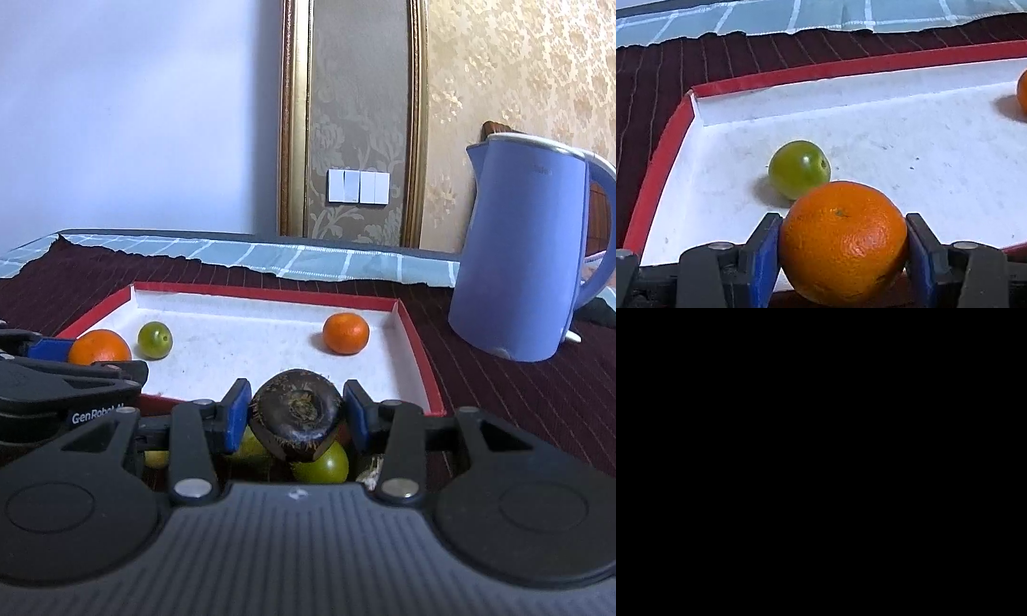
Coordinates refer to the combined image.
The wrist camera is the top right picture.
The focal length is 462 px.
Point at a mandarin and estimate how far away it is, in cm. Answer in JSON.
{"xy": [844, 242], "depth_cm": 12.5}
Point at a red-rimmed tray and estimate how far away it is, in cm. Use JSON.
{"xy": [662, 147], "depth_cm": 26.5}
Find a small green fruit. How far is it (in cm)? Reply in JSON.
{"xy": [799, 168], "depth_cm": 24.8}
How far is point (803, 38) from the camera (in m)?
0.47
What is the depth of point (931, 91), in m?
0.35
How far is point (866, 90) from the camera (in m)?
0.34
